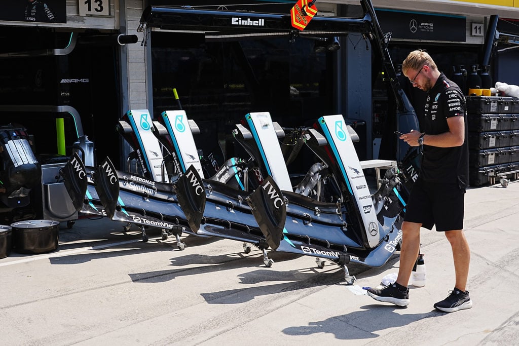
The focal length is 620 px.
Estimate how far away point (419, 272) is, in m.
5.156
